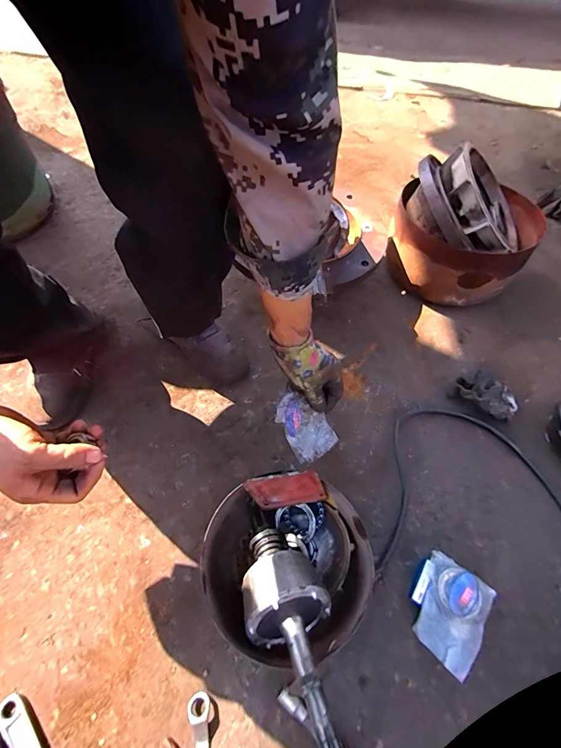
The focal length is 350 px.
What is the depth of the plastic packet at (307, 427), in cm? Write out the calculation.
Endpoints: (285, 394), (322, 456)
True size ~ 11.3 cm
Apparent size = sqrt((322 - 285)**2 + (456 - 394)**2) = 72 px
Distance from the camera = focal length * true size / apparent size = 350 * 11.3 / 72 = 54.9 cm
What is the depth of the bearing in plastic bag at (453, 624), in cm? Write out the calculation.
Endpoints: (410, 591), (483, 642)
True size ~ 12.4 cm
Apparent size = sqrt((483 - 410)**2 + (642 - 591)**2) = 89 px
Distance from the camera = focal length * true size / apparent size = 350 * 12.4 / 89 = 48.8 cm
